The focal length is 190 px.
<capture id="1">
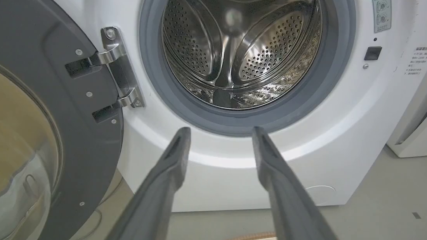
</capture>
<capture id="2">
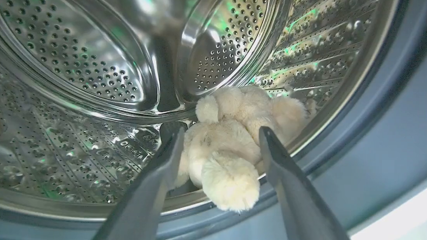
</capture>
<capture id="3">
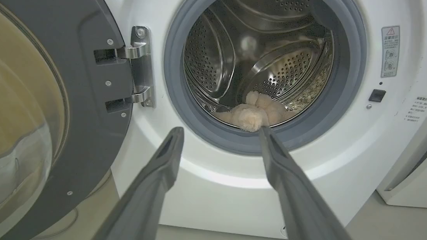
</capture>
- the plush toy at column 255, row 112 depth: 17.5 inches.
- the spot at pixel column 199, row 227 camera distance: 21.4 inches.
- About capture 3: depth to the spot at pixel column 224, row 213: 19.4 inches.
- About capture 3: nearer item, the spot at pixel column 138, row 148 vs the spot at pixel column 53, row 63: The spot at pixel column 53, row 63.
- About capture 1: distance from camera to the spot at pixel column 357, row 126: 13.9 inches.
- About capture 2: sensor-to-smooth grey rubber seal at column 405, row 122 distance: 5.3 inches.
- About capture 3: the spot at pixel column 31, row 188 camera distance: 8.1 inches.
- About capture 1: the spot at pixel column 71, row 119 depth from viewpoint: 10.7 inches.
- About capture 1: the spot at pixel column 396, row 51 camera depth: 10.8 inches.
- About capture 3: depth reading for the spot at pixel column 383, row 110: 12.7 inches.
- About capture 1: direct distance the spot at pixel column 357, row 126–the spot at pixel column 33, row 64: 20.2 inches.
